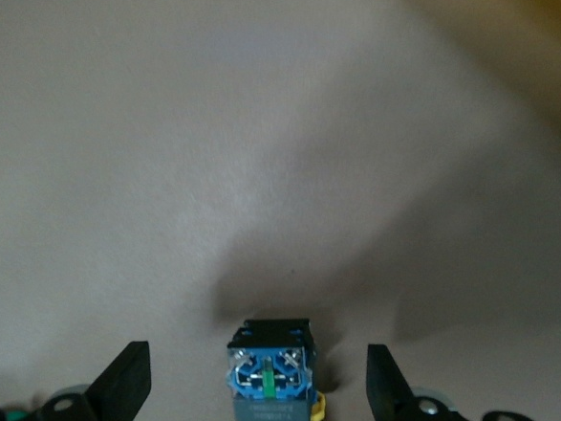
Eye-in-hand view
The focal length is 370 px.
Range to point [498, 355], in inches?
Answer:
6.4
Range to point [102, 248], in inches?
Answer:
7.5
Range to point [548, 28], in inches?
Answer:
5.5
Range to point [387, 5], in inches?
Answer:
5.9
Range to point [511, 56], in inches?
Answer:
5.7
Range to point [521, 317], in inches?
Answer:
6.2
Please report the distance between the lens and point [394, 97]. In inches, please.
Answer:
6.1
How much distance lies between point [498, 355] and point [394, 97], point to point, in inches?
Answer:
4.9
